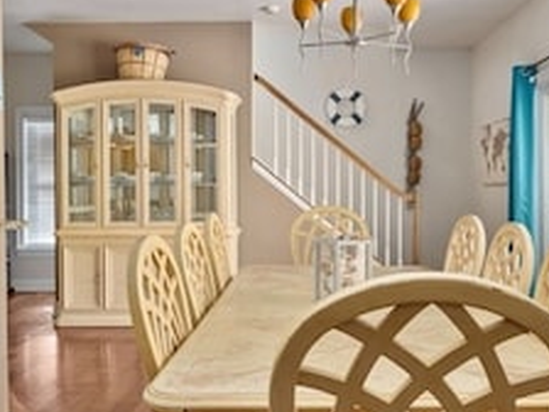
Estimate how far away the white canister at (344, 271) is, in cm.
210.9
